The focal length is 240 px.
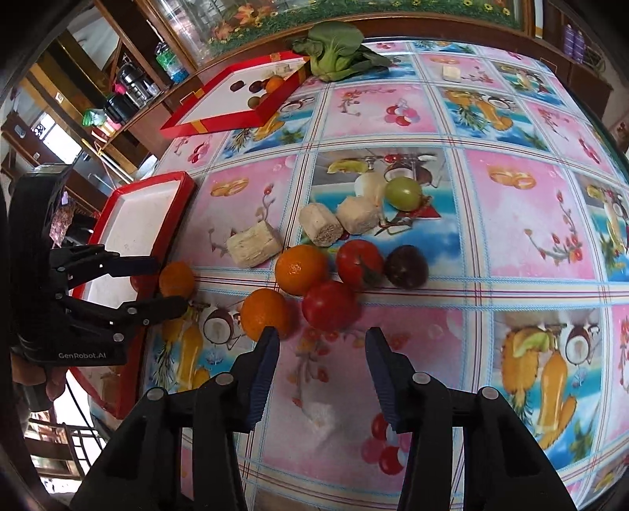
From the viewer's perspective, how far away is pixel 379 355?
9.7cm

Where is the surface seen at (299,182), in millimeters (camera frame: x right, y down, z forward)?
(-20, -82, 215)

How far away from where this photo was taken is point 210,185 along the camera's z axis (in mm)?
258

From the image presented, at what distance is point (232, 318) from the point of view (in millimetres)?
181

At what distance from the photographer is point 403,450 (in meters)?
0.112

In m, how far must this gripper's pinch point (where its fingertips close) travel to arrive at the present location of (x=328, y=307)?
0.017

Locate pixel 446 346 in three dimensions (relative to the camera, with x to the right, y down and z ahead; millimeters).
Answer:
(78, 47, 131)

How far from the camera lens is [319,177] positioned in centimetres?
21.0

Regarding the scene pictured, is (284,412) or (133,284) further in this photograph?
(133,284)

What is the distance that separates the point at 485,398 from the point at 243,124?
1.220 ft

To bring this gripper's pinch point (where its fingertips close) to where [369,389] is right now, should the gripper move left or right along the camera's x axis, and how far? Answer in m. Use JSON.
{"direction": "right", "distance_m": 0.029}

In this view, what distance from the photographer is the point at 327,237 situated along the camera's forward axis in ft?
0.560

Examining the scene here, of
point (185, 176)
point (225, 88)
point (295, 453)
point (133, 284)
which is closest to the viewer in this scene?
point (295, 453)

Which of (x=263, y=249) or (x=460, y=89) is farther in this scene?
(x=460, y=89)

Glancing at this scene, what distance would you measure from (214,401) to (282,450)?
0.106 m

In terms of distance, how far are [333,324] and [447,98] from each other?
0.296m

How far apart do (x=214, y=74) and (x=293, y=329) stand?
1.450 m

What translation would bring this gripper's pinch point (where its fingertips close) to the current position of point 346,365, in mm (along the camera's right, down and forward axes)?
(15, 24, 16)

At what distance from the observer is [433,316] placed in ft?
0.462

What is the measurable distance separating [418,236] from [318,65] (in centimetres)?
30.1

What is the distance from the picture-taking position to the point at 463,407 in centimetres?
6.4

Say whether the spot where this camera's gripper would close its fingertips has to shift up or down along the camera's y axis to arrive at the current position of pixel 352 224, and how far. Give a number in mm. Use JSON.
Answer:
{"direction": "up", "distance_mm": 68}

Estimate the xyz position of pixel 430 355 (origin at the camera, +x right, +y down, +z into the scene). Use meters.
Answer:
(0.068, 0.053, 0.132)

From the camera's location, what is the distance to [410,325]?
143 millimetres

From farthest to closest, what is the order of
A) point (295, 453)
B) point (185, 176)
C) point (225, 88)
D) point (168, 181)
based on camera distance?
point (225, 88) > point (168, 181) > point (185, 176) > point (295, 453)

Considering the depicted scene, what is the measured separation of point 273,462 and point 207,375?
0.284 ft
